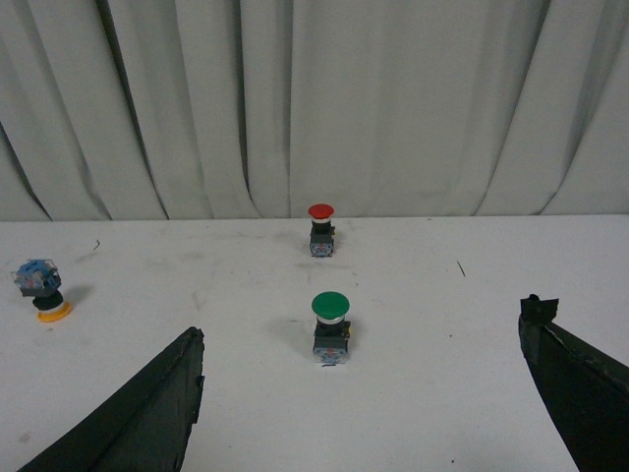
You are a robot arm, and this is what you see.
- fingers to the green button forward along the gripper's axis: 23.4 centimetres.
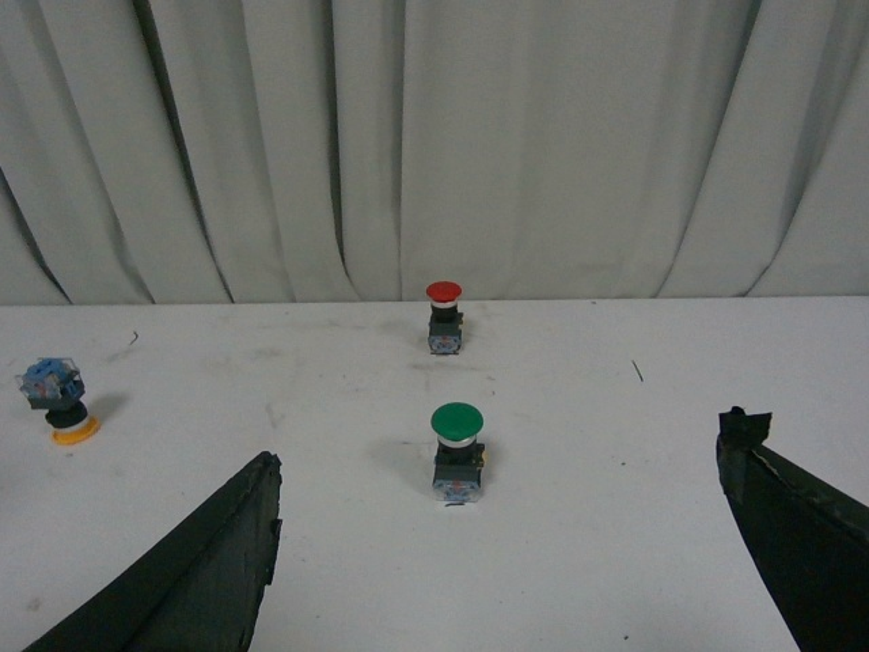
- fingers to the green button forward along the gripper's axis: 23.4 centimetres.
